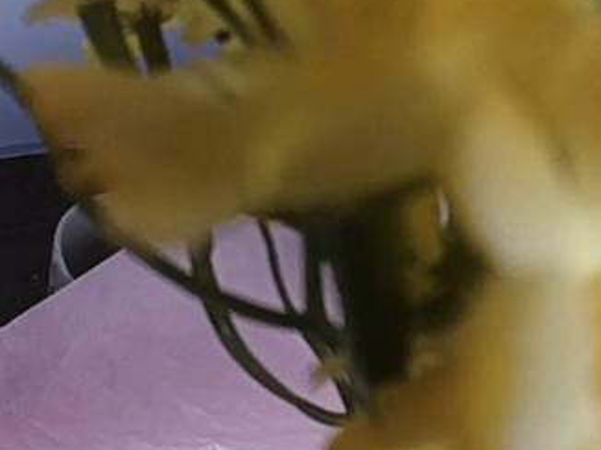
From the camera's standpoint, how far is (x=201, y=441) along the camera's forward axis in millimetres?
333

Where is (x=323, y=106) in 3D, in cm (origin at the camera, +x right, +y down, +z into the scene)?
(0.2, -1.1, 5.5)

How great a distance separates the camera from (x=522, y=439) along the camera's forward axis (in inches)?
1.82

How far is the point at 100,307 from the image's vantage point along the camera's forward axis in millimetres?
265

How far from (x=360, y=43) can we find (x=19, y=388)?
0.945 feet

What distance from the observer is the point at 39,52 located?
510 millimetres

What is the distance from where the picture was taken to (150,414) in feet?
1.01

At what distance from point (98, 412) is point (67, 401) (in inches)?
0.72

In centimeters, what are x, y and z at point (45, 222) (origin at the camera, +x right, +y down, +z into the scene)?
(-21.1, -0.2, 48.4)

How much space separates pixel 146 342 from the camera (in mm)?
278

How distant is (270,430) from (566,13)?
1.053 ft

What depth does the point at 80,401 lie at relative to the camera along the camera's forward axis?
290mm

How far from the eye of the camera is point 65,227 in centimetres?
29.4

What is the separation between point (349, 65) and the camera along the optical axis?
5.4 cm

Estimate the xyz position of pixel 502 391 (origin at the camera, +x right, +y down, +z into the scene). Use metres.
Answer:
(0.016, 0.014, 0.047)

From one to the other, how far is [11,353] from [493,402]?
0.28 m

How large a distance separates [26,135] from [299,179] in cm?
57.2
